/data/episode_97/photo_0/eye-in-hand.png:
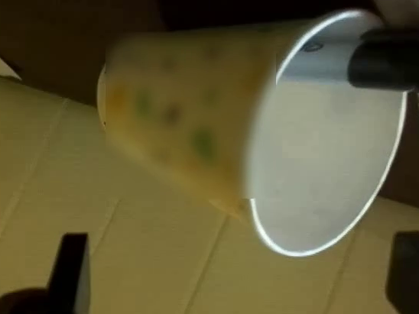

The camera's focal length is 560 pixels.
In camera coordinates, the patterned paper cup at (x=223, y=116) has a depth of twenty centimetres.
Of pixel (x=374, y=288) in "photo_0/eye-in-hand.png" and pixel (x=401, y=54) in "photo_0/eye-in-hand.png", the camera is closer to pixel (x=401, y=54) in "photo_0/eye-in-hand.png".
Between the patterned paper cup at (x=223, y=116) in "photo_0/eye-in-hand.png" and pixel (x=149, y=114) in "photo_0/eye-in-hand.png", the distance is four centimetres.
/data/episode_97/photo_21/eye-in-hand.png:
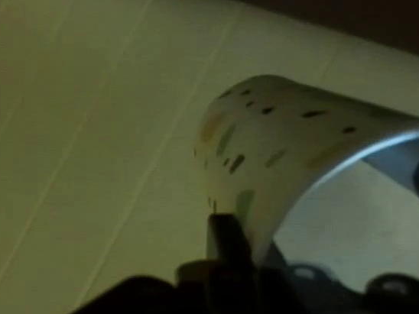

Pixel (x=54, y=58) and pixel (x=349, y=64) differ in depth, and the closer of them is pixel (x=349, y=64).
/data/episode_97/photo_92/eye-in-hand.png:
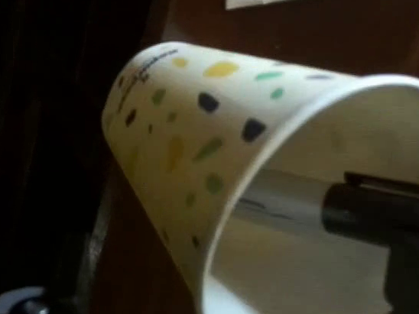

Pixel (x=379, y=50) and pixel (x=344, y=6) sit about three centimetres from each other.
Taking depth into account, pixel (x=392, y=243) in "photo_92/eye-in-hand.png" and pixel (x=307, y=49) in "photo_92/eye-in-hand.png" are thirteen centimetres apart.
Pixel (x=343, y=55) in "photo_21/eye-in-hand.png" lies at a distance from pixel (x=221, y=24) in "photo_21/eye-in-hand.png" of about nine centimetres.
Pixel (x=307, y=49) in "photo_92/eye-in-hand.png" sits twenty-seven centimetres from the camera.
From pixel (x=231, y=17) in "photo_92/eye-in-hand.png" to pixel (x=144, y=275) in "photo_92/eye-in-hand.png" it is thirteen centimetres.
